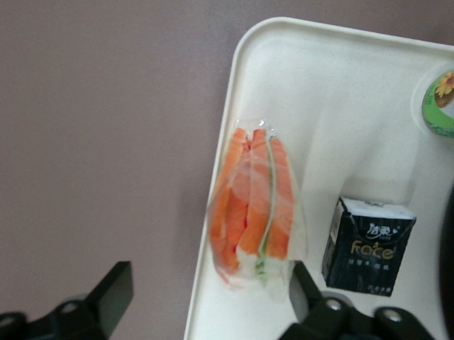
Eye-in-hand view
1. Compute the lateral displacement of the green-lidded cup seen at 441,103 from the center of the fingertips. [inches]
Best guess: 6 in right.
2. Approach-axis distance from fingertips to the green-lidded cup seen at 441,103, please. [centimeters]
Estimated 4 cm.
